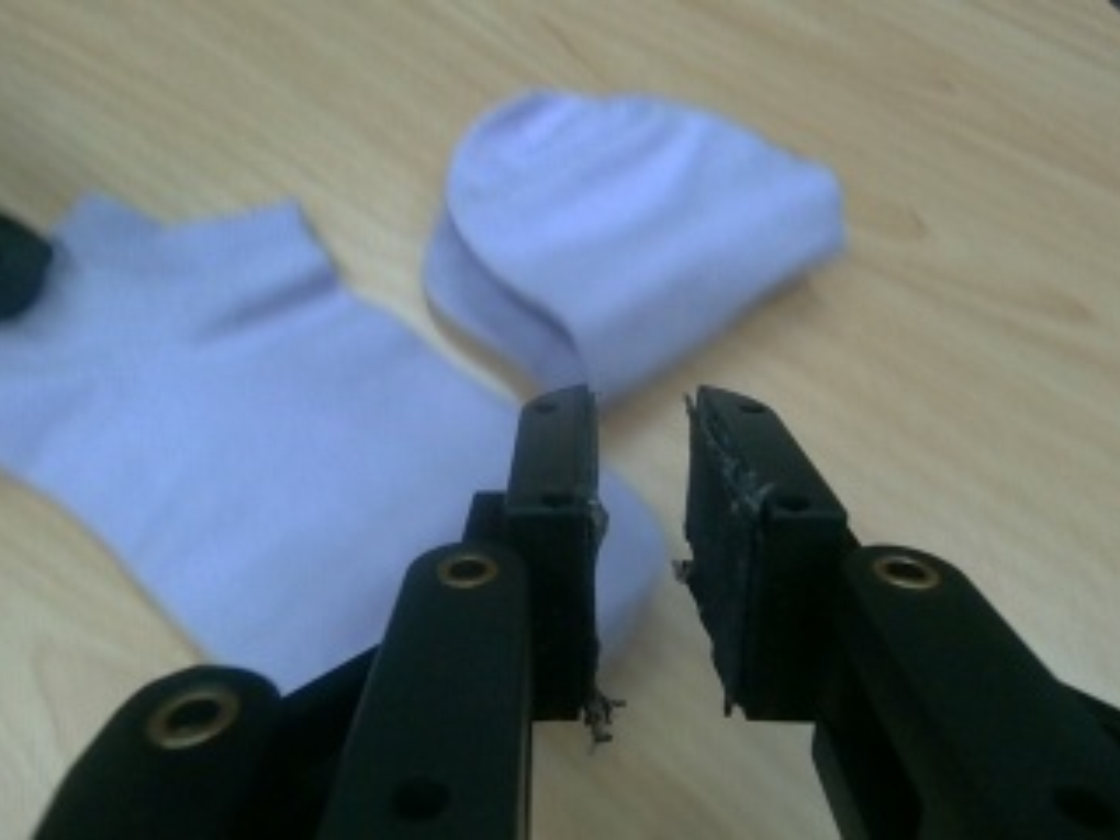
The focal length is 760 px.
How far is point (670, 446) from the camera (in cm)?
18.4
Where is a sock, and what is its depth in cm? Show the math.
Location: (253, 432)
Edge pixels: (106, 543), (330, 270)
Size in pixels = √((330 - 106)² + (543 - 270)²) = 353 px
Actual size ≈ 8.1 cm
Depth = focal length × actual size / size in pixels = 760 × 8.1 / 353 = 17.4 cm
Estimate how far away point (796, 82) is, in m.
0.247
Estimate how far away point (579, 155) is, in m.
0.195
